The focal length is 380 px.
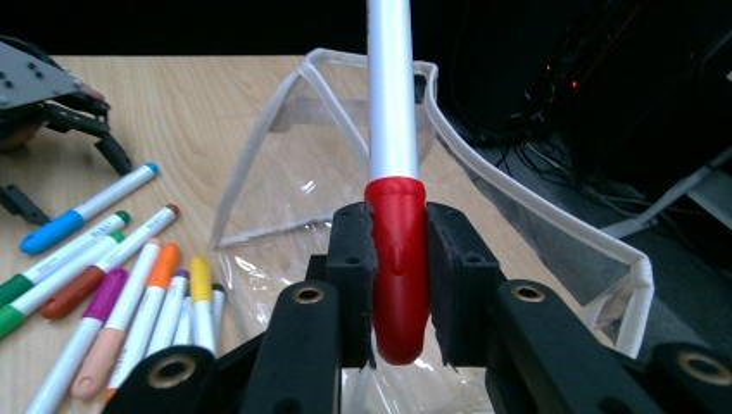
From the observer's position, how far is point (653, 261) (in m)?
1.644

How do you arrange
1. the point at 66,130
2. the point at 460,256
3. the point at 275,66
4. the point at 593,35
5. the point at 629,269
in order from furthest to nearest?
the point at 593,35, the point at 275,66, the point at 66,130, the point at 629,269, the point at 460,256

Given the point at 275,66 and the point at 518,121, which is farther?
the point at 518,121

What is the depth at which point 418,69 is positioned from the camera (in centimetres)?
30.4

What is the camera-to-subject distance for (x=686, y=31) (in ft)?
4.462

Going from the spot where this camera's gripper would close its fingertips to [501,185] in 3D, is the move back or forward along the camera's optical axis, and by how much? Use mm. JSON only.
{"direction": "forward", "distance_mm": 109}

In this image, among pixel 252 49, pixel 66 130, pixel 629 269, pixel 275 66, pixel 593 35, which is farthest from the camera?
pixel 593 35

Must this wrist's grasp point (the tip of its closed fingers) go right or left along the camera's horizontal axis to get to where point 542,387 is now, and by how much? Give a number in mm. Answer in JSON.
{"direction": "right", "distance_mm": 16}

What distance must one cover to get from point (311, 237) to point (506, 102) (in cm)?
155.6

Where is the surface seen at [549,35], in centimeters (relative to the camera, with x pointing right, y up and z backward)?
(73.6, 68.7, -148.8)

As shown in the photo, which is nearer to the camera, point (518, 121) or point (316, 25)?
point (316, 25)

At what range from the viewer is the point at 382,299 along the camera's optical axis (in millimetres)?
97

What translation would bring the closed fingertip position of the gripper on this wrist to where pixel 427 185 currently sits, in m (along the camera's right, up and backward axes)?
(0.076, 0.037, -0.405)

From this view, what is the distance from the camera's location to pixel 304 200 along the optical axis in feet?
1.428

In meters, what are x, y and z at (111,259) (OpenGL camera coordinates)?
(-0.215, -0.044, -0.315)

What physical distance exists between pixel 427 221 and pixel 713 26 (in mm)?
1749

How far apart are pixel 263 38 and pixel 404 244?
123.4 centimetres

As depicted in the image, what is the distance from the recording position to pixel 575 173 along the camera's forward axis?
72.01 inches

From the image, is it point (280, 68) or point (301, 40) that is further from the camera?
point (301, 40)

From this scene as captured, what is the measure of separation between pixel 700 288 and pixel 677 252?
19.6cm

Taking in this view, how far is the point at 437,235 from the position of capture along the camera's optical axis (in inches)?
3.56

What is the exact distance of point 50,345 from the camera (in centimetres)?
27.6

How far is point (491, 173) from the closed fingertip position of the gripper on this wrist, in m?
0.132

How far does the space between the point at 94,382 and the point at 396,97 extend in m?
0.283

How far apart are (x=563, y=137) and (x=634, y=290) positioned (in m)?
2.091

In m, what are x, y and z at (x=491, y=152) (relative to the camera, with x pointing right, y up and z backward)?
(0.626, 0.272, -1.866)

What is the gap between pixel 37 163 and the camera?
37.3 cm
